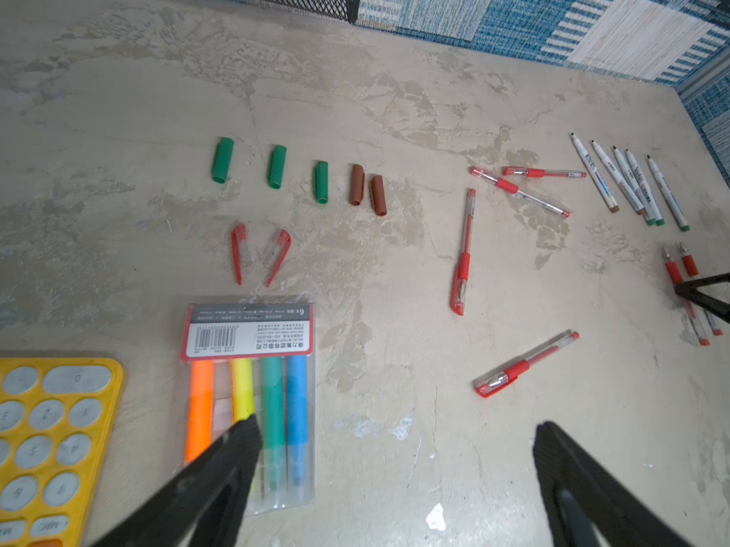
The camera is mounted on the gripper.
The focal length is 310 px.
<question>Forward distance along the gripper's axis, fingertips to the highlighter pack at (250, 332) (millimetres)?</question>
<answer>126 mm</answer>
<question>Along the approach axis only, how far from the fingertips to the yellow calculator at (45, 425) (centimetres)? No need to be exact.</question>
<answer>6 cm</answer>
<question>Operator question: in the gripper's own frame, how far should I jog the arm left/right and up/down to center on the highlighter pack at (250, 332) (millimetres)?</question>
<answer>Left: 114 mm, down: 61 mm</answer>
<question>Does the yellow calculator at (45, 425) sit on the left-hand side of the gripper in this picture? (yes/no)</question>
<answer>Yes</answer>
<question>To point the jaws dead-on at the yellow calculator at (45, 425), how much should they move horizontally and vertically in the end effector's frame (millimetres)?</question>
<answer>Left: 217 mm, down: 80 mm</answer>
